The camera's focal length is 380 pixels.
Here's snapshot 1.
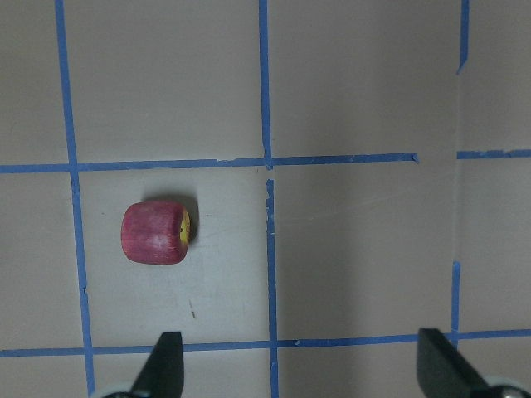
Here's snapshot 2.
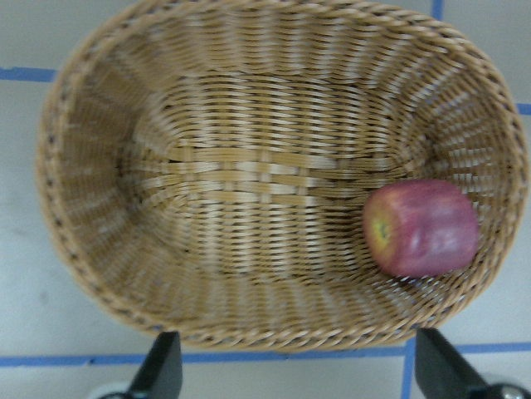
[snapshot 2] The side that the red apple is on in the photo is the right.
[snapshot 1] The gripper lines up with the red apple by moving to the left.
